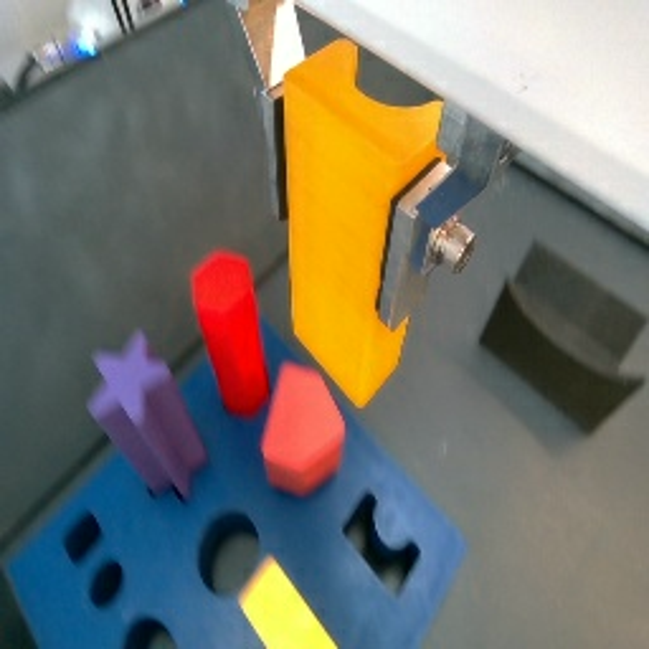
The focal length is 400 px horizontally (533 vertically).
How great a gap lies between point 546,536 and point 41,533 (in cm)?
39.4

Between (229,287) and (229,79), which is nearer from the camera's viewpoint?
(229,287)

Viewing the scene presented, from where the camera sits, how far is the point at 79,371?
0.345m

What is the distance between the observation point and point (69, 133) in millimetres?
334

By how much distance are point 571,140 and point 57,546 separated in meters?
0.340

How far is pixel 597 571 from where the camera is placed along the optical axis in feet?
1.046

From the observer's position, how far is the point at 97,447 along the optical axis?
0.358 m

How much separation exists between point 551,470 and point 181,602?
1.046 feet

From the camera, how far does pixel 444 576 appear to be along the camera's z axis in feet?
0.889

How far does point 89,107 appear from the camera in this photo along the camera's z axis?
34.2 centimetres

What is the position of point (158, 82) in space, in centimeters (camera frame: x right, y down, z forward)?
(-15.0, -17.4, 37.3)

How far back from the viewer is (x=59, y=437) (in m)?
0.340

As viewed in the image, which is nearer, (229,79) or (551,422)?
(551,422)

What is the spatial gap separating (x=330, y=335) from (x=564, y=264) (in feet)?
1.165

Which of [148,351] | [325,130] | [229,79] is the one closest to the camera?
[325,130]

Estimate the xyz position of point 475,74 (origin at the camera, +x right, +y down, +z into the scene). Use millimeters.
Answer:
(29, -35, 73)

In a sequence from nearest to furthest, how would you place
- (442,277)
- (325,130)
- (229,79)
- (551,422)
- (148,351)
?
(325,130) < (148,351) < (551,422) < (229,79) < (442,277)

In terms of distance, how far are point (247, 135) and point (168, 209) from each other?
0.106 m

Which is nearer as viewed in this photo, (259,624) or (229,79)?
(259,624)

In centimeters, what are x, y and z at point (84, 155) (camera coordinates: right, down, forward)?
(-20.1, -11.1, 34.1)

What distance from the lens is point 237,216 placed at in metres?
0.422

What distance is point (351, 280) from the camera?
0.145 metres

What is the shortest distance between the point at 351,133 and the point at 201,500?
245 mm
